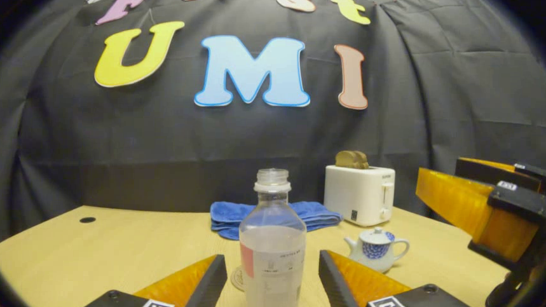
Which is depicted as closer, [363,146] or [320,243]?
[320,243]

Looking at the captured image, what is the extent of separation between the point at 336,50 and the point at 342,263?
2.652ft

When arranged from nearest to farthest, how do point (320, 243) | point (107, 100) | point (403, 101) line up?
point (320, 243)
point (107, 100)
point (403, 101)

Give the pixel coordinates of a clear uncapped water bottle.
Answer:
(273, 256)

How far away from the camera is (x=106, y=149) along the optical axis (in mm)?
539

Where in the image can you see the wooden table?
[114,253]

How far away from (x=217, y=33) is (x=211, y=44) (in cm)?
6.7

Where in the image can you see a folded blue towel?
(314, 214)

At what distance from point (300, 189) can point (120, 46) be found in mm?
932

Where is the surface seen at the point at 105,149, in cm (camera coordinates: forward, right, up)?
(53.8, -58.9, 3.4)

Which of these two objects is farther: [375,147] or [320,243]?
[375,147]

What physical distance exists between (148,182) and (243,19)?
748 millimetres

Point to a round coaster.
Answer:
(239, 278)

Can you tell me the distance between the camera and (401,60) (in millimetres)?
733

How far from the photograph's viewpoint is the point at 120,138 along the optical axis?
21.70 inches

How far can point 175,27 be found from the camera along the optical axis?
553mm

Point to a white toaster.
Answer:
(360,192)

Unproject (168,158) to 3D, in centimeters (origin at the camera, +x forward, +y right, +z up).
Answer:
(58.7, -33.3, -1.3)

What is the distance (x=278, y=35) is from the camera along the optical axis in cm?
63.3

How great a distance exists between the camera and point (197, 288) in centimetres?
7.9

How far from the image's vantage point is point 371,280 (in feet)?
0.265

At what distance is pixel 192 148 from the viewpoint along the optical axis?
1.968 ft
